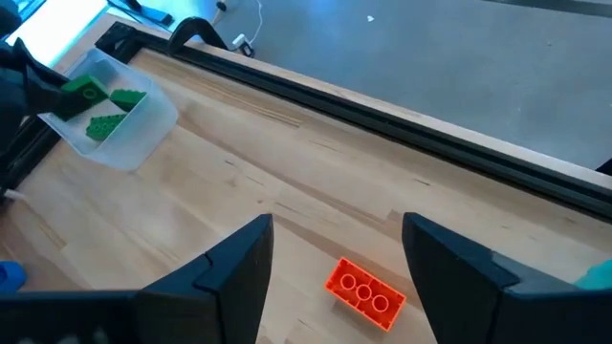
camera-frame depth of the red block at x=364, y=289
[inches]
The red block at x=364, y=289 sits about 11 in away.
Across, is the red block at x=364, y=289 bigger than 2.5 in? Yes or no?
No
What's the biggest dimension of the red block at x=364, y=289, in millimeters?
I'd put the red block at x=364, y=289 at 66 mm.
